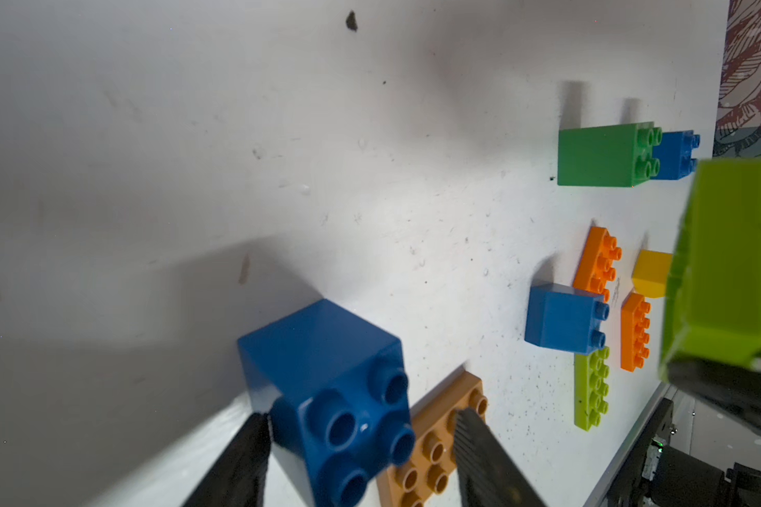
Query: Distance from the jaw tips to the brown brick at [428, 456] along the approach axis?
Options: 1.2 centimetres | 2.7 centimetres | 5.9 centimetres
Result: 2.7 centimetres
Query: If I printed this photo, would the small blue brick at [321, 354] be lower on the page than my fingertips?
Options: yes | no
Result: no
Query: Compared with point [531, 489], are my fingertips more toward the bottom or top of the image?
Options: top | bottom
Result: top
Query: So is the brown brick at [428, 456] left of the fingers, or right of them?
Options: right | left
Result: right
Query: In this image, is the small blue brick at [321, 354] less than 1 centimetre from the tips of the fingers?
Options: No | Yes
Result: No
